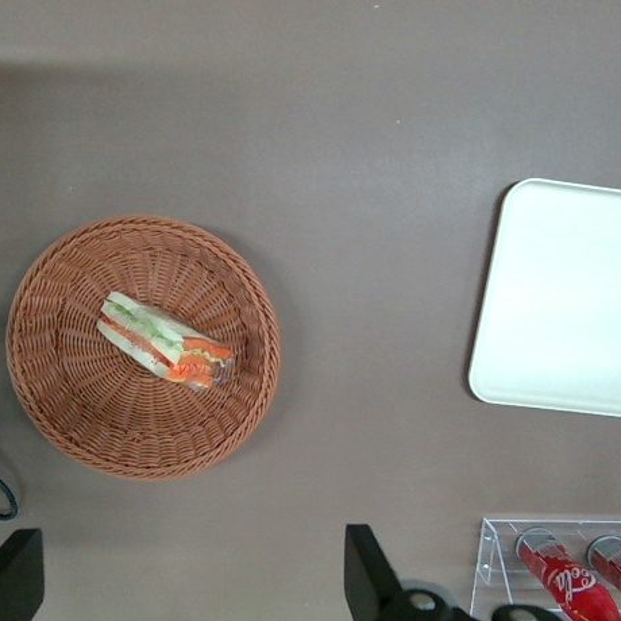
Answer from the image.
If you read the photo like a line of Hebrew text, does the sandwich come before or after the middle? After.
If each were laid down on its own shelf, which would need the longer shelf, the basket near 61,405 or the sandwich? The basket.
Holding which one near the lens would still let the robot see more of the scene, the basket near 61,405 or the sandwich? The sandwich.
For someone facing the lens head-on, which arm, right or left, could reach the sandwich without crossing their body? Right.
